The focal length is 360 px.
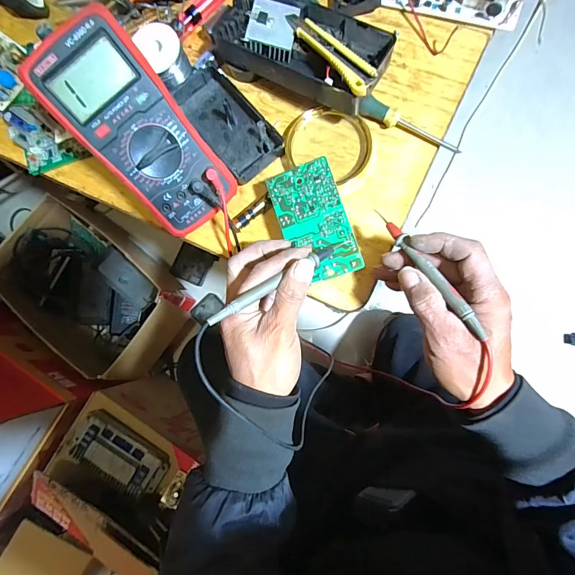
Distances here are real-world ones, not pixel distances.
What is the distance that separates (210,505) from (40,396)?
533mm

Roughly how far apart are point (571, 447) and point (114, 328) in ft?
2.753

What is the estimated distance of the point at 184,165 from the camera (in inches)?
13.68

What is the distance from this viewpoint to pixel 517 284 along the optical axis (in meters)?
0.885

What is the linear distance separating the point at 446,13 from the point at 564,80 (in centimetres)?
74.4

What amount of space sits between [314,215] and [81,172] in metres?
0.284

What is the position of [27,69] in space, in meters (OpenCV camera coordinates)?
(-0.203, -0.170, 0.289)

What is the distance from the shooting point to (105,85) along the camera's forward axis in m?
0.312

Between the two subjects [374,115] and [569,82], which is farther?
[569,82]

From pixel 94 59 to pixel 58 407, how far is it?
60.3 cm

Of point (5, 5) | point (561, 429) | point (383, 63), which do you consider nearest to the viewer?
point (561, 429)

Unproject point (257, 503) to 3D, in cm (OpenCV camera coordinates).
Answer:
(-2.3, 16.9, 27.2)

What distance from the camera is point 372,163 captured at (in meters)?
0.384

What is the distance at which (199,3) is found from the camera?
413 mm

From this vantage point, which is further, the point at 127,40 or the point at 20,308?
the point at 20,308

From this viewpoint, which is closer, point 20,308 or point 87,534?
point 87,534

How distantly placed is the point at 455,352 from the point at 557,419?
0.096m

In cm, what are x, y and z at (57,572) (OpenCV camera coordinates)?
(-47.2, 58.6, 71.3)

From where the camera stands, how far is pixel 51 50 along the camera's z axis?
11.37 inches

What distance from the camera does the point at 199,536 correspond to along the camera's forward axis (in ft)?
0.869

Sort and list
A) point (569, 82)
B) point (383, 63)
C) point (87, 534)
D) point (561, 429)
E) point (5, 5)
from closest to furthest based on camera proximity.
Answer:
1. point (561, 429)
2. point (383, 63)
3. point (5, 5)
4. point (87, 534)
5. point (569, 82)

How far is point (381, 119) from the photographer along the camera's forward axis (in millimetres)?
375

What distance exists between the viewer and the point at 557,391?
0.835 metres
